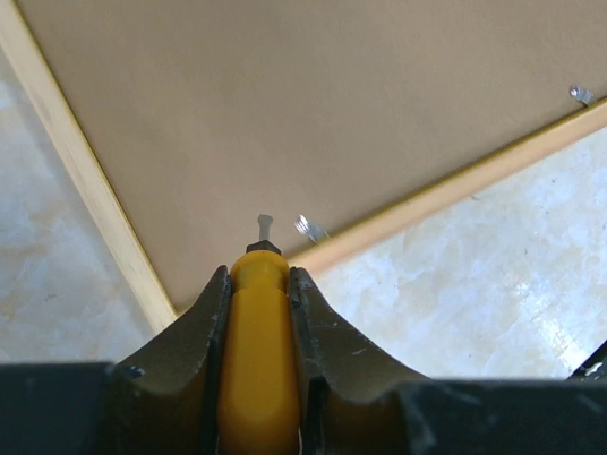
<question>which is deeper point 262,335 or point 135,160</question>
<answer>point 135,160</answer>
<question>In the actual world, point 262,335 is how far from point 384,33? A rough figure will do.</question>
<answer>234 millimetres</answer>
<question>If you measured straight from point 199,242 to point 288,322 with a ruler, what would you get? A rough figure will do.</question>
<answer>177 millimetres</answer>
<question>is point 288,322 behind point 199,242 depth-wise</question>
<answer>no</answer>
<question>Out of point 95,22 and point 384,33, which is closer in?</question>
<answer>point 95,22</answer>
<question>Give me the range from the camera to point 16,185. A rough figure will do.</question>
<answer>252 millimetres</answer>
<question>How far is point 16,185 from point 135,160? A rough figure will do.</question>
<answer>65 millimetres</answer>
